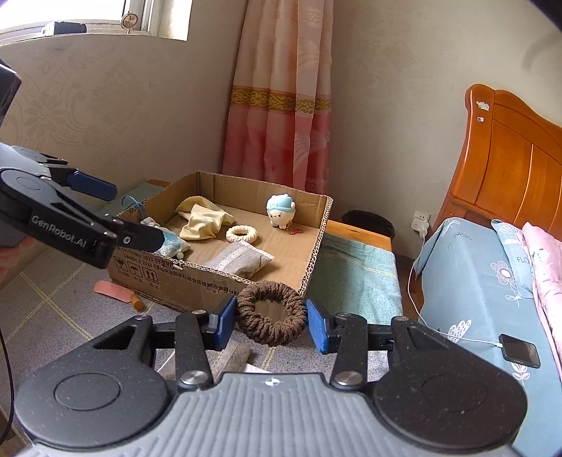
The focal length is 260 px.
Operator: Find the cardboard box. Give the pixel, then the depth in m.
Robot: x=225, y=281, 0.236 m
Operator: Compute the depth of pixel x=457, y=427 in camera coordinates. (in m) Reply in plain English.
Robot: The z-distance from the camera to pixel x=457, y=427 is 0.032 m.
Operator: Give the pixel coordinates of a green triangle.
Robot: I can't tell, because I don't see any green triangle.
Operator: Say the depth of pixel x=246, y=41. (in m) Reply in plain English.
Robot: Pixel x=246, y=41 has a depth from the camera of 0.689 m.
